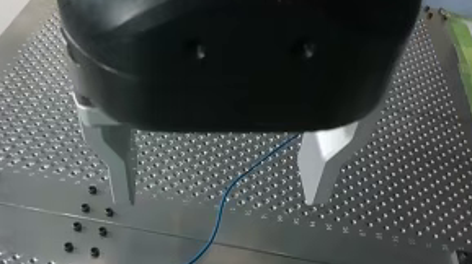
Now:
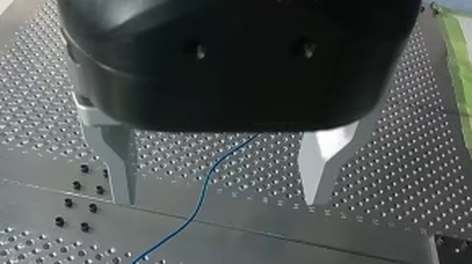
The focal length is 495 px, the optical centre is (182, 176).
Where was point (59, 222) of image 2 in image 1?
[68, 248]
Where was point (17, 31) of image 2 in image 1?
[20, 49]
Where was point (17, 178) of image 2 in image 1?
[23, 202]
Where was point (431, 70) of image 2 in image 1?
[443, 79]
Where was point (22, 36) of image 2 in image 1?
[25, 54]
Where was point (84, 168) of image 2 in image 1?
[92, 190]
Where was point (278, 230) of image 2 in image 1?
[295, 250]
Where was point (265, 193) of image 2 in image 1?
[279, 210]
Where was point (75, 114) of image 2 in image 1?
[81, 131]
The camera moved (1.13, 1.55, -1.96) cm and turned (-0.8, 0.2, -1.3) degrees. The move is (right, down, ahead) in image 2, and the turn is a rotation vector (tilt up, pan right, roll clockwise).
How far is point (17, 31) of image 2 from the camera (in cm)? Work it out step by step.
Same point in image 1: (20, 49)
Lens distortion: small
Corrected for the turn = (20, 49) rotated by (0.8, -0.2, 1.3) degrees = (20, 38)
Shift in y = 38 - 31 = 7 px, too small to triangulate
Depth by eye ≈ 84.5 cm
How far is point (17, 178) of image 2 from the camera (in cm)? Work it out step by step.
Same point in image 1: (23, 202)
Lens distortion: small
Corrected for the turn = (23, 202) rotated by (0.8, -0.2, 1.3) degrees = (21, 191)
Shift in y = 191 - 178 = 13 px
Pixels from centre = 191 - 176 = 15 px
Depth = (focal length × move down - pixels from centre × move ahead) / shift = (495 × 1.55 - 15 × (-1.96)) / 13 = (767.25 - (-29.4)) / 13 = 796.65 / 13 = 61.3 cm
